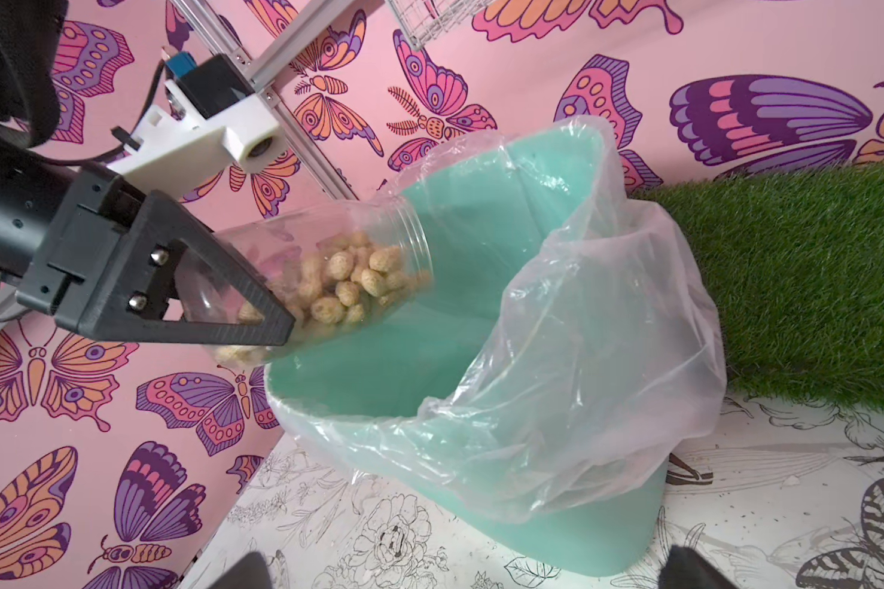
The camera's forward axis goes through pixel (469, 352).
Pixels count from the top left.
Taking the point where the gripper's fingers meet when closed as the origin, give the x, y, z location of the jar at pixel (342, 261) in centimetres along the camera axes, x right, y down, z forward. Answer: (-6.8, -9.3, 12.4)
